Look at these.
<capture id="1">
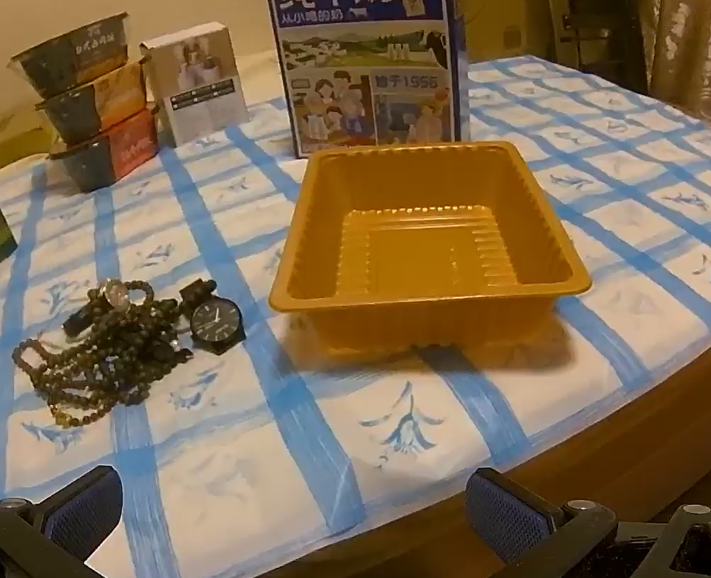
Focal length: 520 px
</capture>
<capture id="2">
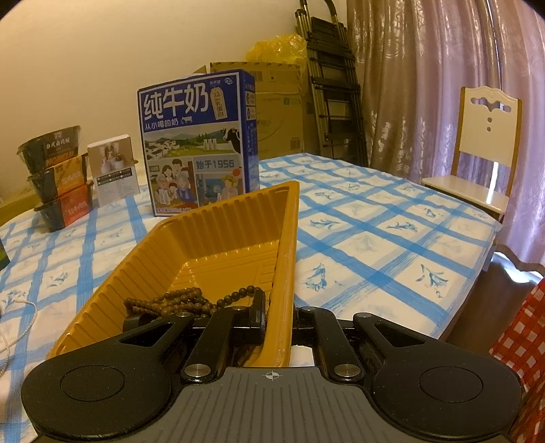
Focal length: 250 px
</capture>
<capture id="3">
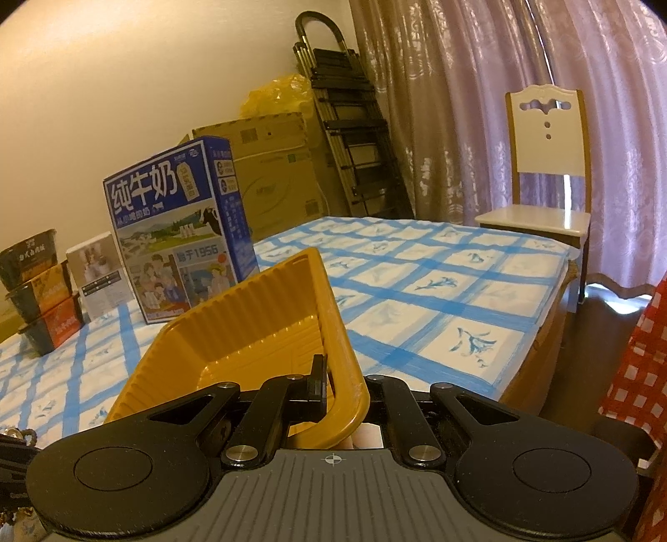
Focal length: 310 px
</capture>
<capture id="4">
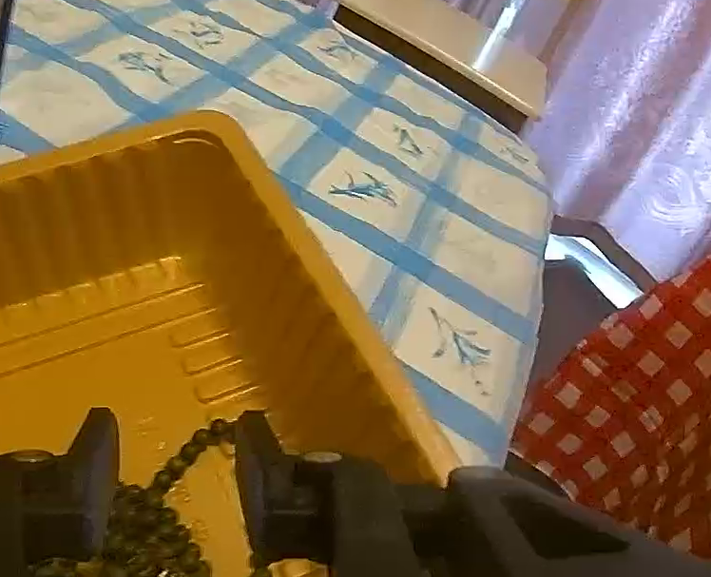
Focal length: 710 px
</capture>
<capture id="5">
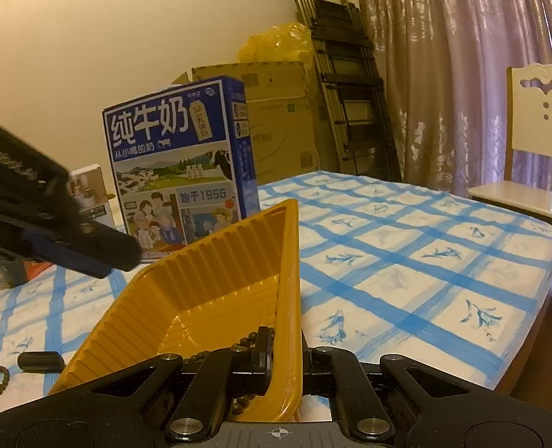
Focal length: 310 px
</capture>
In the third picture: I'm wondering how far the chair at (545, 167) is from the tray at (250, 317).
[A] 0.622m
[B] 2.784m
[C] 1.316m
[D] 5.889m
C
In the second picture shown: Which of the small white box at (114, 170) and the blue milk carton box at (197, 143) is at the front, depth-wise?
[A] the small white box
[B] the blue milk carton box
B
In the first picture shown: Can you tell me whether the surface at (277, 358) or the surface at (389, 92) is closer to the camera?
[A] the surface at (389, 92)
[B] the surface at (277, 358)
B
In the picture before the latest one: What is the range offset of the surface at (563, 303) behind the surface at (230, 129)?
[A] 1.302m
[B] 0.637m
A
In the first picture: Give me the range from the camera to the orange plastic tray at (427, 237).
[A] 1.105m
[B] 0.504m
B
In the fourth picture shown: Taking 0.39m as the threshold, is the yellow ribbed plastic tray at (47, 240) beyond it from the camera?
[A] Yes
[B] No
B
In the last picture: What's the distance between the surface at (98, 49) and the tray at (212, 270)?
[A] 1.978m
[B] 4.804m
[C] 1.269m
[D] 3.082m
C
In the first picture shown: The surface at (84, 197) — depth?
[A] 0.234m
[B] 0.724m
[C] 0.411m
B
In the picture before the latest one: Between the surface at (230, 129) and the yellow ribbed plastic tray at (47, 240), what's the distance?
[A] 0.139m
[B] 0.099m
B
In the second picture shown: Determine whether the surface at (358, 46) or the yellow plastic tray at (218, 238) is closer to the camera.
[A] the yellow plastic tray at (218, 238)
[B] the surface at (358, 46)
A
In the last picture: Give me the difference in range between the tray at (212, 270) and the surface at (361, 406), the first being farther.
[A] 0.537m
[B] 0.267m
B
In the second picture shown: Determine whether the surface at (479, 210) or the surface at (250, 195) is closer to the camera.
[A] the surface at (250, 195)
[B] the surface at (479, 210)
A
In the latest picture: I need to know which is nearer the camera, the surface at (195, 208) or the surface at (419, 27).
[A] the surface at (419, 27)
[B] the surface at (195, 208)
B
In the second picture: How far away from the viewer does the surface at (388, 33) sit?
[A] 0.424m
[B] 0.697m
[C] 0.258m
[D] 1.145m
D
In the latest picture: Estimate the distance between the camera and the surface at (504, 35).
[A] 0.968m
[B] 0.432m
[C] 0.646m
A
